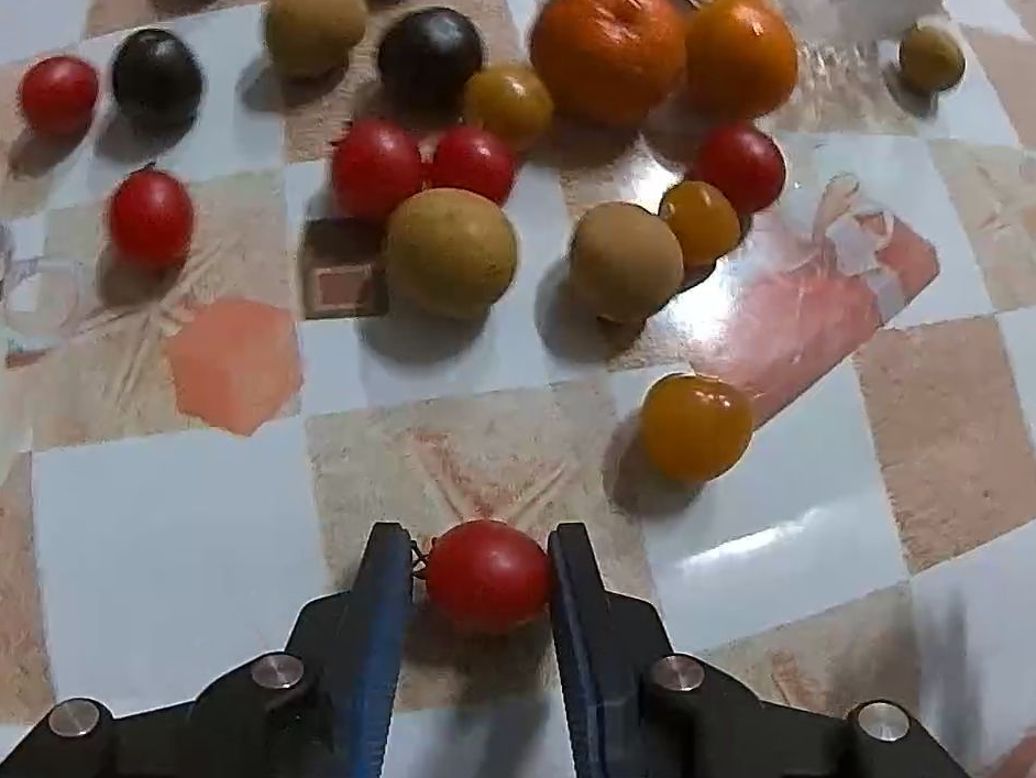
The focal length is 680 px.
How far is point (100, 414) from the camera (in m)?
0.13
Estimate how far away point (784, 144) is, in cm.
17.3
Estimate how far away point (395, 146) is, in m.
0.14
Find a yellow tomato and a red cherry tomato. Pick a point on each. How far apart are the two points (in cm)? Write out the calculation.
Yellow tomato: at (696, 426), depth ≈ 12.6 cm
Red cherry tomato: at (491, 572), depth ≈ 11.0 cm
Difference across the image ≈ 4.6 cm
Depth difference = 12.6 - 11.0 = 1.6 cm
Straight-line distance = √(difference across the image² + depth difference²) = √(4.6² + 1.6²) = 4.9 cm
